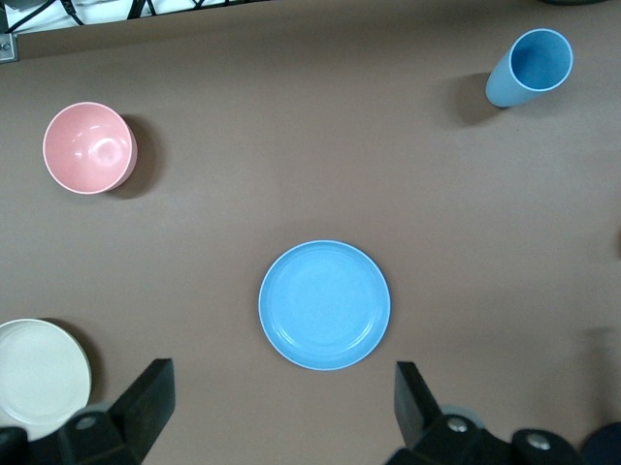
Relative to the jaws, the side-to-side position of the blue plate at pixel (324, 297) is 0.033 m to the right.
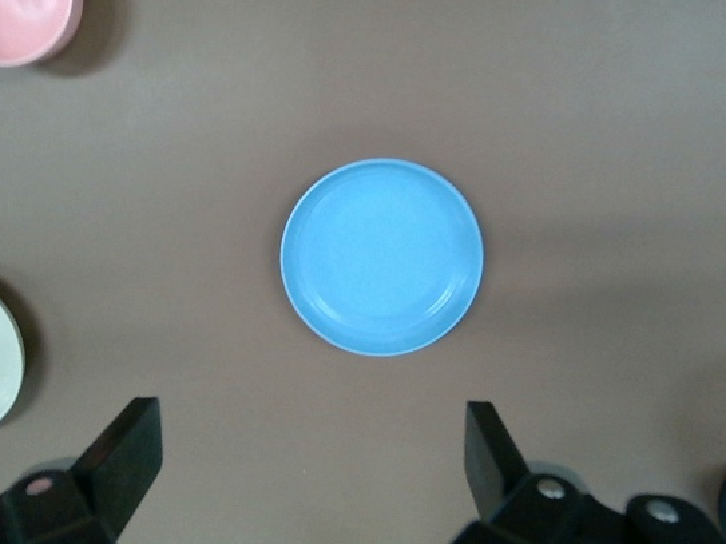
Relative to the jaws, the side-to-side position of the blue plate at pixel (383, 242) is 0.045 m to the right.
